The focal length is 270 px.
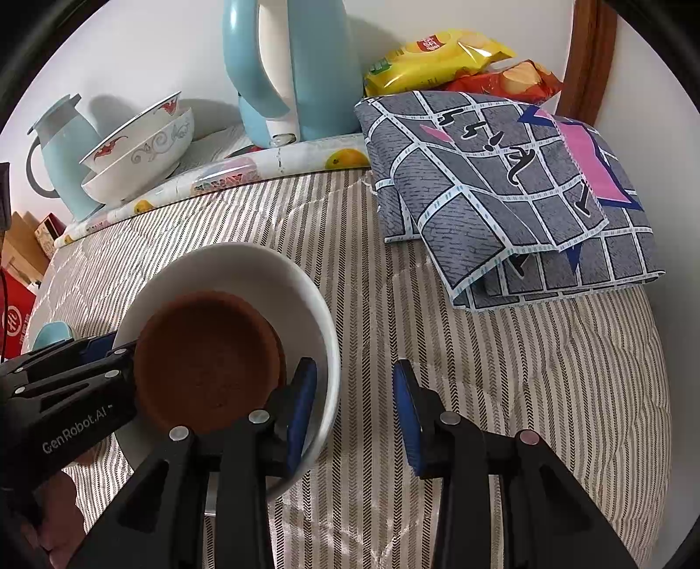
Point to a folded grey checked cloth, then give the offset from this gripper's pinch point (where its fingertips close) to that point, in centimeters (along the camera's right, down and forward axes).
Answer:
(516, 188), offset (11.4, -11.5, 2.6)

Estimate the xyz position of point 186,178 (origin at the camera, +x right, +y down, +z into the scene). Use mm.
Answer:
(-179, -127, 223)

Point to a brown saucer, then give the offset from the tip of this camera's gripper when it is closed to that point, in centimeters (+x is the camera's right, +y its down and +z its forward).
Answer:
[206,363], offset (-7.2, -0.5, -1.8)

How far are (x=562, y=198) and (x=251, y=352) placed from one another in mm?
237

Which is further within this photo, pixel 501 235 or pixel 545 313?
pixel 545 313

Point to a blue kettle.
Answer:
(293, 66)

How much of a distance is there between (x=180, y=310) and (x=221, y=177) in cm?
17.4

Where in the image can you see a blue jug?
(66, 153)

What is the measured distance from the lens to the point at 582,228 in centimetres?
14.3

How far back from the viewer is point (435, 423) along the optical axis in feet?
0.24

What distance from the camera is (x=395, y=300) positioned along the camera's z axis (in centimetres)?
16.4

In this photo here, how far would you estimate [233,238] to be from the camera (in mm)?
203

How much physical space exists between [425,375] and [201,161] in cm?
36.3

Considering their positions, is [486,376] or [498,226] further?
[486,376]

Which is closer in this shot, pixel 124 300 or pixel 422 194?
pixel 422 194

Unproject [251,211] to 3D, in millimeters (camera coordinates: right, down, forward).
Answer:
(-92, -77, 217)

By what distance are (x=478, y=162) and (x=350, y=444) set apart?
0.642 ft

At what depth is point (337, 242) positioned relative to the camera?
19.0cm

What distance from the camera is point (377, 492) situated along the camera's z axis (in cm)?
11.2

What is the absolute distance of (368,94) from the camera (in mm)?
231

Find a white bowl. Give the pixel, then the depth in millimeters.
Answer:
[228,267], 125 millimeters

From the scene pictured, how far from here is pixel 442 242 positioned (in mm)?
127
